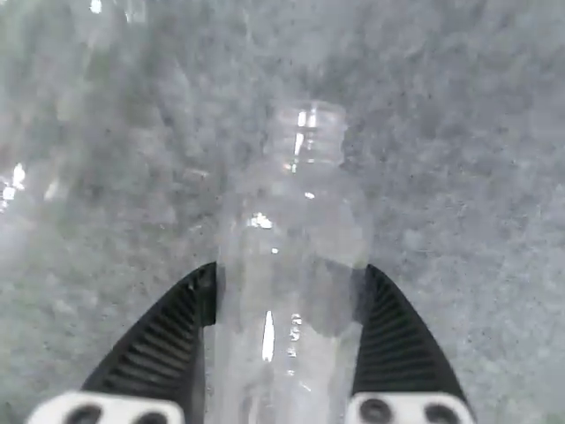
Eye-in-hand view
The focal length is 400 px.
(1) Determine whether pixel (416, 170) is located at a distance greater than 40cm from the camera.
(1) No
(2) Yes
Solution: 1
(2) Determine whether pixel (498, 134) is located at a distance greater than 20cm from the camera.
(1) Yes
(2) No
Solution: 2
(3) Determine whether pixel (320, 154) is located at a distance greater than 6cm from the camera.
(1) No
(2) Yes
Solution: 2
